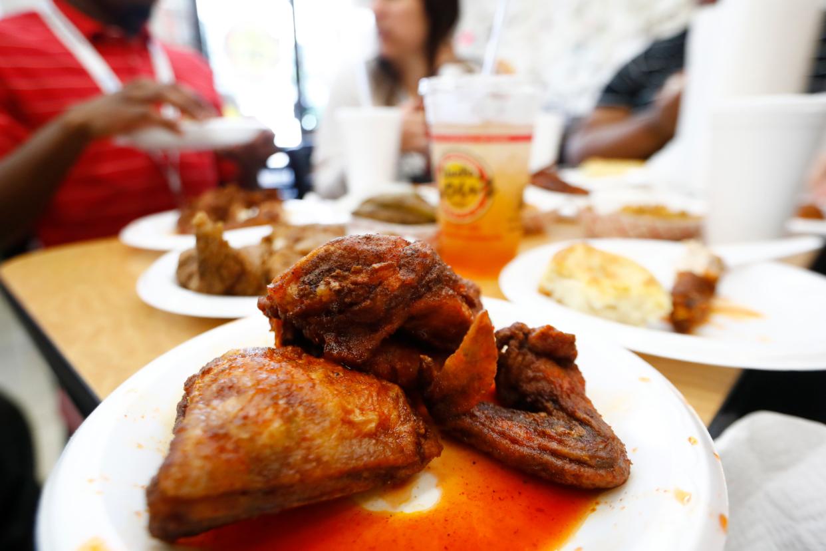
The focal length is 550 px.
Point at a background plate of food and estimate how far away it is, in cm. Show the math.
Pixel: (231, 214)
Opposite edges: (120, 233), (348, 214)
Span in the image = sqrt((348 - 120)^2 + (233 - 214)^2) = 229 px
Real span ≈ 24.3 cm
Depth = focal length * real span / span in the image = 550 * 24.3 / 229 = 58.4 cm
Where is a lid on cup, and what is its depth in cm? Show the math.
Pixel: (480, 99)
Opposite edges: (419, 92), (539, 101)
Span in the image = sqrt((539 - 419)^2 + (101 - 92)^2) = 120 px
Real span ≈ 8.6 cm
Depth = focal length * real span / span in the image = 550 * 8.6 / 120 = 39.4 cm
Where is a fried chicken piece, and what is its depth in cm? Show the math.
Pixel: (280, 438)
Opposite edges: (153, 478), (413, 411)
Span in the image = sqrt((413 - 153)^2 + (478 - 411)^2) = 268 px
Real span ≈ 9.6 cm
Depth = focal length * real span / span in the image = 550 * 9.6 / 268 = 19.7 cm
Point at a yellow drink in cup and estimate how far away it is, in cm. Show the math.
Pixel: (479, 166)
Opposite edges: (479, 75), (479, 275)
Span in the image = 275 - 75 = 200 px
Real span ≈ 14.7 cm
Depth = focal length * real span / span in the image = 550 * 14.7 / 200 = 40.4 cm
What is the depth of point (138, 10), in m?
0.828
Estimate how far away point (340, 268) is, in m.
0.231
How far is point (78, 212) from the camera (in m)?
0.747
